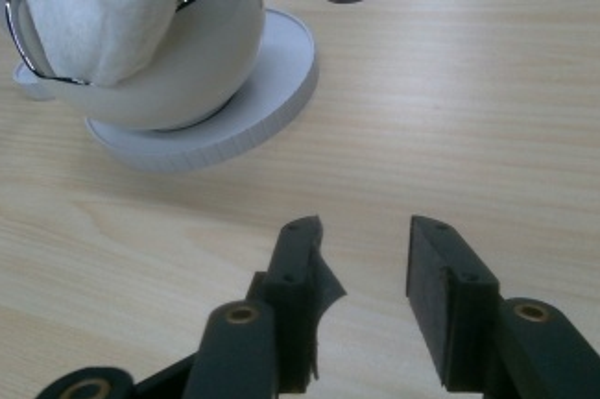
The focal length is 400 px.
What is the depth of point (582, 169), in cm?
19.7
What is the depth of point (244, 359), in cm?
6.0
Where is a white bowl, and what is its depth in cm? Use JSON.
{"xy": [174, 93], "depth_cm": 20.4}
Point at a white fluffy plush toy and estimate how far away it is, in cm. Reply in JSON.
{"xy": [102, 34], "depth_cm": 16.2}
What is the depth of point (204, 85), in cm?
20.9
